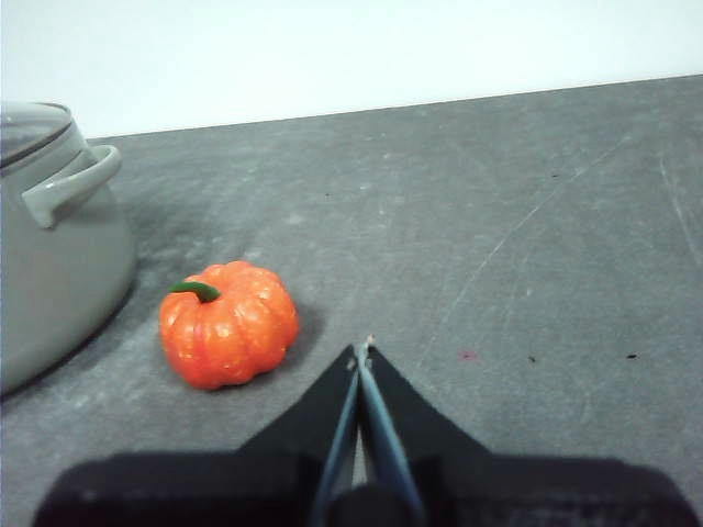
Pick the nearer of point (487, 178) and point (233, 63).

Point (487, 178) sits closer.

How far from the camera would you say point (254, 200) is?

That's 53.0 cm.

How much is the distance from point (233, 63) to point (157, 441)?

roughly 61.8 cm

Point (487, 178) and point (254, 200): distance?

My estimate is 24.3 cm.

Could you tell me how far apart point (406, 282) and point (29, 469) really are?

Roughly 25.4 cm.

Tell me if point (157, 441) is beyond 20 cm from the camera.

Yep.

